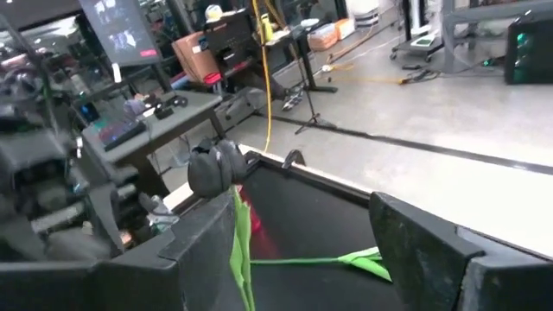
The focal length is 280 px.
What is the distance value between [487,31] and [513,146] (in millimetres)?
1497

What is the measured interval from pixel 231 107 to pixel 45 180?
132.23 inches

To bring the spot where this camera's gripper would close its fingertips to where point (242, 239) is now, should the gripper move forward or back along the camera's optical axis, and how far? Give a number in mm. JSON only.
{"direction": "forward", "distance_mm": 173}

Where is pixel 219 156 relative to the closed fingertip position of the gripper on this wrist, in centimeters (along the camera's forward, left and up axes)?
(15.9, 7.1, 1.7)

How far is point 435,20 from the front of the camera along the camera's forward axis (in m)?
3.90

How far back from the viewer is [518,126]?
1.88m

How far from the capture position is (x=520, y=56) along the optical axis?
2172 mm

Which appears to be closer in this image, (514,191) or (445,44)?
(514,191)

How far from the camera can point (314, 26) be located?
2.93 metres

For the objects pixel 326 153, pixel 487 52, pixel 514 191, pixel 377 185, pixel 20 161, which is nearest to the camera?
pixel 20 161

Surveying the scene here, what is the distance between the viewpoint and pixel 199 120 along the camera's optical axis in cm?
103.8

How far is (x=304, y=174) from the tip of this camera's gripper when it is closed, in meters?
0.62

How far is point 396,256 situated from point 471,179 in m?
1.90

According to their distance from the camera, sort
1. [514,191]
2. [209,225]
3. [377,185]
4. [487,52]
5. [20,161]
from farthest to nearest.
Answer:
[487,52] → [377,185] → [514,191] → [20,161] → [209,225]

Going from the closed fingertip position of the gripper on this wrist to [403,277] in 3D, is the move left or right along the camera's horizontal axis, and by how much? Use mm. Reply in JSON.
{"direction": "right", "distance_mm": 26}

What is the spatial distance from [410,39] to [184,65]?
2.88 metres

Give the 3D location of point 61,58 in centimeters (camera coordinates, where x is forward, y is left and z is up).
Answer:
(296.5, 235.7, 104.0)

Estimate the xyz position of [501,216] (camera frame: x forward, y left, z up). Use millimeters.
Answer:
(1386, -1097, -304)

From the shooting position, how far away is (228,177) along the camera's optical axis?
0.27 metres

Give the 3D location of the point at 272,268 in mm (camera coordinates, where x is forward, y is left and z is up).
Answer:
(531, 18, -214)

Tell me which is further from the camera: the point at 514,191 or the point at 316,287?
the point at 514,191

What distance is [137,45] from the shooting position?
97.3 cm

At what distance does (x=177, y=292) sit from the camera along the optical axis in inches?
2.24

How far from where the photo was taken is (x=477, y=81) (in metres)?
2.53

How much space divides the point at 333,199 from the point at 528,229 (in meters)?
1.25

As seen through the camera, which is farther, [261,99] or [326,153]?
[261,99]

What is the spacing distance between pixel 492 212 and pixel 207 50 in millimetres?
2188
